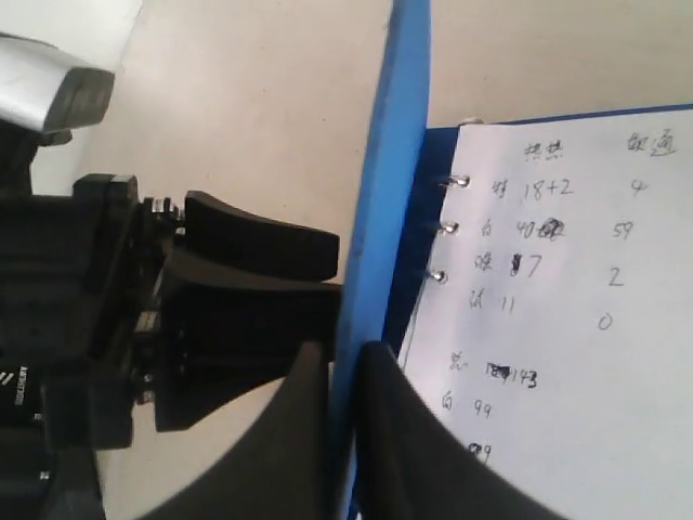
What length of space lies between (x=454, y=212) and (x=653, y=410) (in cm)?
9.3

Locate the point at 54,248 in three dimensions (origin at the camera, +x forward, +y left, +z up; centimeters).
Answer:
(18.6, 10.0, -0.4)

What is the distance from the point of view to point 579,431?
16.0cm

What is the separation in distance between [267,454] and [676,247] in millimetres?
135

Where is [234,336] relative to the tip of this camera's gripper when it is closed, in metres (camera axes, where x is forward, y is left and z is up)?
(0.063, 0.037, -0.002)

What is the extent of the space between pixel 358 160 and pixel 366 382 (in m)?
0.208

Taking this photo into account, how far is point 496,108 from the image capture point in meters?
0.229

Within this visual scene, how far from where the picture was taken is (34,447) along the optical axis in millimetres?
443

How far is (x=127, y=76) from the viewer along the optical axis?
739 millimetres

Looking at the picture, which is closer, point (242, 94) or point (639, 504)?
point (639, 504)

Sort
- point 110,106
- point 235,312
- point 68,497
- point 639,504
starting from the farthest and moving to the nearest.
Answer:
point 110,106
point 68,497
point 235,312
point 639,504

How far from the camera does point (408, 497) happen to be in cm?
6.3

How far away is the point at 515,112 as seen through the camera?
221 mm

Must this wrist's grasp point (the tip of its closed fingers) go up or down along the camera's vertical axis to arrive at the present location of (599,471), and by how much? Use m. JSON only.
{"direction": "down", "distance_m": 0.034}

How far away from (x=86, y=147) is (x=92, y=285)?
70.6 cm

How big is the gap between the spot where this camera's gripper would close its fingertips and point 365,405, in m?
0.030

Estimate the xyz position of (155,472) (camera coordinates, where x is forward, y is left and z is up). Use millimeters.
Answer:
(365, 128, -159)

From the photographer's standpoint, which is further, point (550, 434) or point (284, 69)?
point (284, 69)

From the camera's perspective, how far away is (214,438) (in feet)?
1.054

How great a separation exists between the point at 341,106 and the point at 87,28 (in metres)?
0.588

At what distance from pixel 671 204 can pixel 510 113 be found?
0.268ft

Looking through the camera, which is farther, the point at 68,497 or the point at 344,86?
the point at 68,497

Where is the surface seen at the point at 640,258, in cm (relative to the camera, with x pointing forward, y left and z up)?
(16.0, -8.8, -0.6)

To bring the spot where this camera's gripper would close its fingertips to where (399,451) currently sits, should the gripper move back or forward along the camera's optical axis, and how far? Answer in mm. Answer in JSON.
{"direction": "back", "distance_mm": 46}

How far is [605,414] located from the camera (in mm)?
156

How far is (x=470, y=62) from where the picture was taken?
249 mm

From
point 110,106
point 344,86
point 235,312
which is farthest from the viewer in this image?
point 110,106
